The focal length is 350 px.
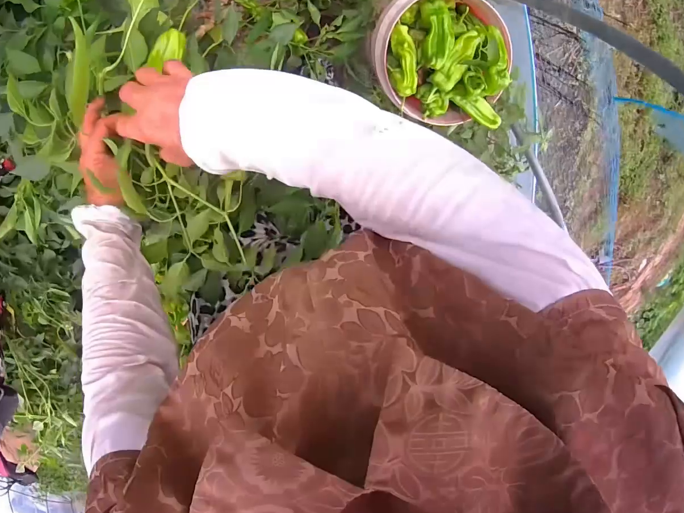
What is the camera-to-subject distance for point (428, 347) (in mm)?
182

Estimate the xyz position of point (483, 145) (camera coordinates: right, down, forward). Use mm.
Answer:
(459, -332, 1002)

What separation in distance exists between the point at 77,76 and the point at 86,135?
10.2 centimetres

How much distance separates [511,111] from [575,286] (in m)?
0.86

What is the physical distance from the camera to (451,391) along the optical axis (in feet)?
0.42

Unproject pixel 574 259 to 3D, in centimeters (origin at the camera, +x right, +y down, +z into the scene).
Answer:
(13.8, 0.6, 17.1)

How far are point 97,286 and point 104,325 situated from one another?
1.71 inches

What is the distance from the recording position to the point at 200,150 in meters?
0.26

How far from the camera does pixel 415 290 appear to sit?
209mm

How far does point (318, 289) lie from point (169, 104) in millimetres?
207

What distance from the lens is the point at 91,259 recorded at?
0.31m

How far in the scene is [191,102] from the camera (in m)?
0.23

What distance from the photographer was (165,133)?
10.16 inches

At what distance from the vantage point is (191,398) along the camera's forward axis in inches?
7.70

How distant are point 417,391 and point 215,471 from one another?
83mm

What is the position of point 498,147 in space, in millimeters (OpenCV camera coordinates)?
(533, -339, 1035)

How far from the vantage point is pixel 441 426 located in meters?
0.12
